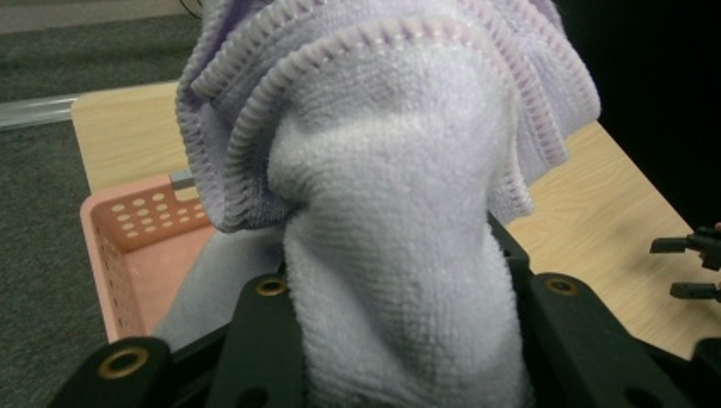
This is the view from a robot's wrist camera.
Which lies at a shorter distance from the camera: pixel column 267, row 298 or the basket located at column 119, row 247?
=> Pixel column 267, row 298.
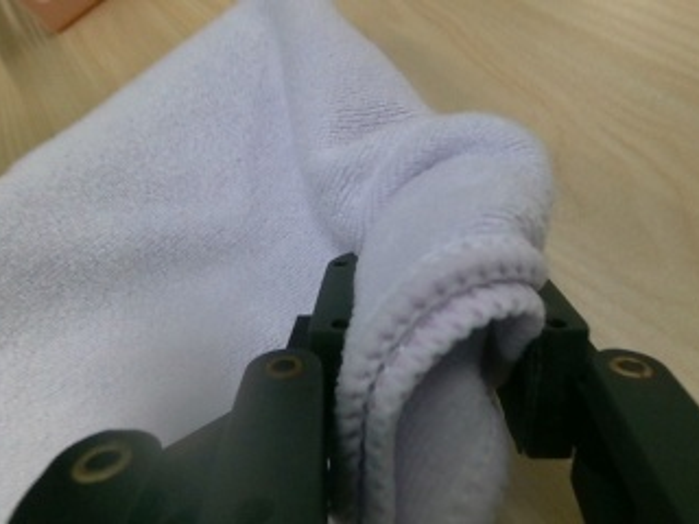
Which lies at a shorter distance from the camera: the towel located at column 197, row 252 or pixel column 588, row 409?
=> Pixel column 588, row 409.
